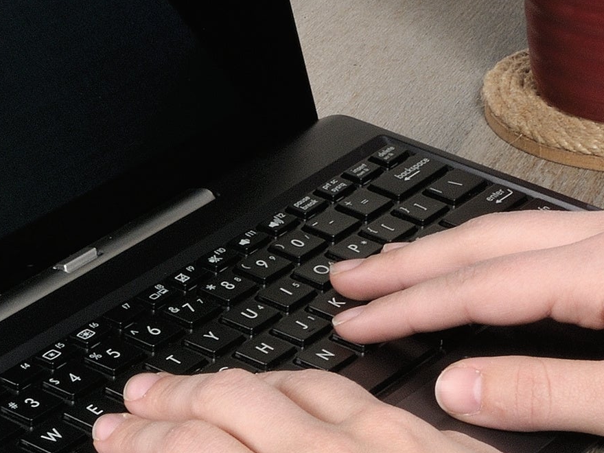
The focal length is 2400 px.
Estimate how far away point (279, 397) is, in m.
0.642
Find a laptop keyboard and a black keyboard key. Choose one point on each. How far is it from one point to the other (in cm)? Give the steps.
Laptop keyboard: pixel (168, 329), depth ≈ 69.5 cm
Black keyboard key: pixel (386, 361), depth ≈ 68.4 cm
Offset in the image plane ≈ 6.3 cm
Depth offset = 69.5 − 68.4 = 1.1 cm
Total distance = √(offset in the image plane² + depth offset²) = √(6.3² + 1.1²) = 6.4 cm
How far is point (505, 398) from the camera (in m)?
0.649
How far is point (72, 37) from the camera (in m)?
0.741
